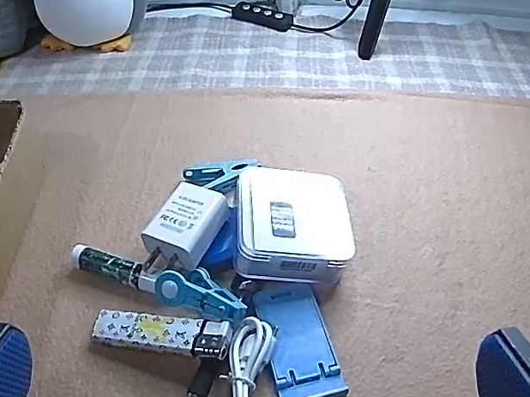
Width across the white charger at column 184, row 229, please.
About 3.8 centimeters

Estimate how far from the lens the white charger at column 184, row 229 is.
About 31.2 centimeters

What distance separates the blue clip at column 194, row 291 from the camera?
About 28.9 centimeters

